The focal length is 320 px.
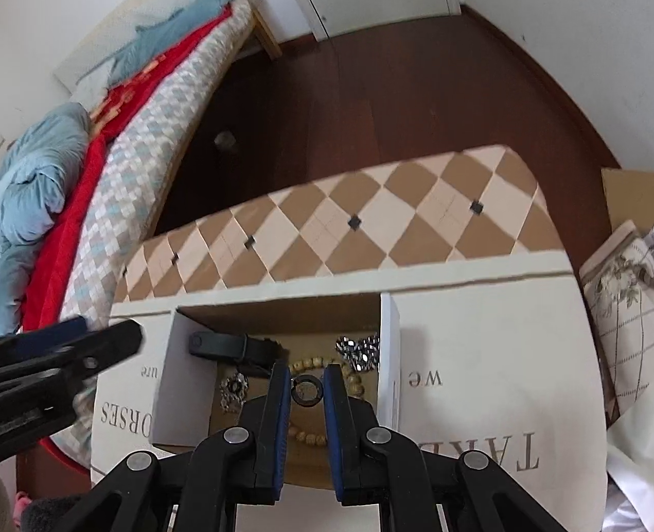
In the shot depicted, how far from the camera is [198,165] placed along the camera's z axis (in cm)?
133.9

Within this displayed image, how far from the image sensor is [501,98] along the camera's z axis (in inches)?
36.69

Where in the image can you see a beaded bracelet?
(352, 380)

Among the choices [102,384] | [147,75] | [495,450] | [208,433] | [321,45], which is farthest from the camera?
[321,45]

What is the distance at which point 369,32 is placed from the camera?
1494 millimetres

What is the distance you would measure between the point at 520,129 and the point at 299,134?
0.81 metres

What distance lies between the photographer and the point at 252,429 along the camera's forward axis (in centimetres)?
7.9

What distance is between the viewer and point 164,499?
0.184 feet

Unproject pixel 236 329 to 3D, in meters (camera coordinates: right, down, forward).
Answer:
(-0.079, 0.055, 0.267)

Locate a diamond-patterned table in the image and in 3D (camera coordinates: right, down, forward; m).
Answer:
(360, 231), at (0.032, -0.033, 0.303)

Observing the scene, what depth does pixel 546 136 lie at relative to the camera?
0.80 m

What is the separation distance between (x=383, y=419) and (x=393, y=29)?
6.489ft

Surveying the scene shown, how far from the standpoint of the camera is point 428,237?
27.5cm

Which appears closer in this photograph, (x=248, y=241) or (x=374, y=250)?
(x=374, y=250)

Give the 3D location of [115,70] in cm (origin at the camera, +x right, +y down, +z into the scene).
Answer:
(-122.7, -121.4, 131.6)

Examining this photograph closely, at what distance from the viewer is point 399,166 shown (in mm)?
325

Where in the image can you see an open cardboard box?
(185, 380)

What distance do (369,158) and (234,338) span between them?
86.5 cm

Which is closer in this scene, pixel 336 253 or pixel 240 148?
pixel 336 253

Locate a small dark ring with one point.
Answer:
(307, 388)

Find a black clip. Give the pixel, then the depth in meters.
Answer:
(226, 345), 0.235 meters

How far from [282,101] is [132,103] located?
0.71 metres
